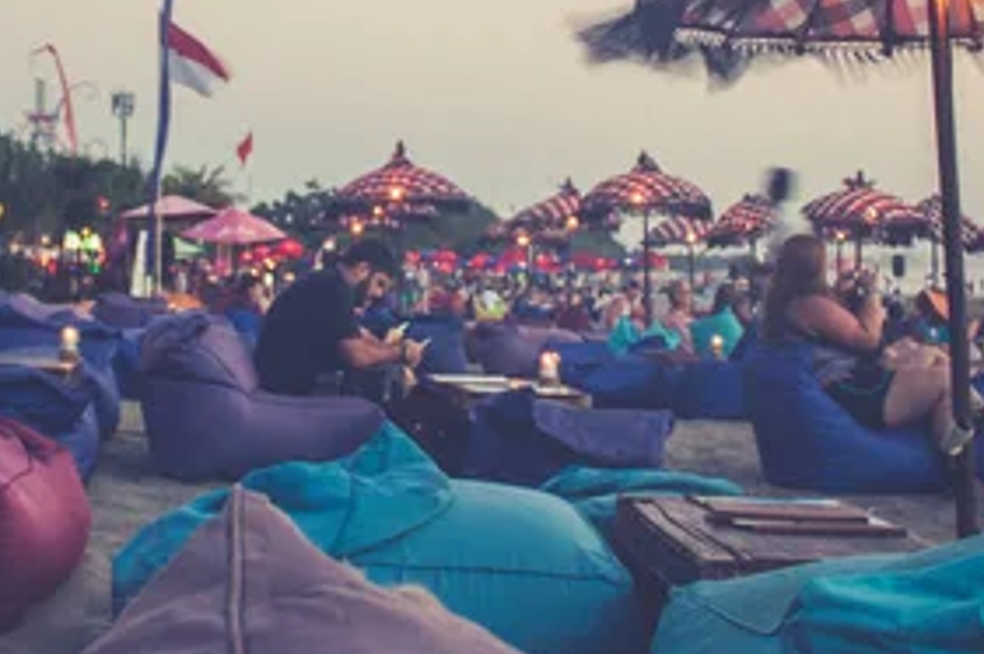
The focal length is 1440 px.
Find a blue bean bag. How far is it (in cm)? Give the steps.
Location: (446, 550)
Endpoints: (166, 515), (635, 606)
Size in the image = √((635 − 166)² + (606 − 515)²) = 478 px
Real size ≈ 92.9 cm
Distance = focal length × real size ÷ size in the image = 1440 × 92.9 ÷ 478 = 279.9 cm
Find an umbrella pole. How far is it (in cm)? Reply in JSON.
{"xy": [954, 236], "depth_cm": 393.6}
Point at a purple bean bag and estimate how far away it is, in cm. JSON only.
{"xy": [1, 501], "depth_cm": 327.7}
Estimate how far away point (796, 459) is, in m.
5.486
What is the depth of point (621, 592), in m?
2.790
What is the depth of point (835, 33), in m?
4.392
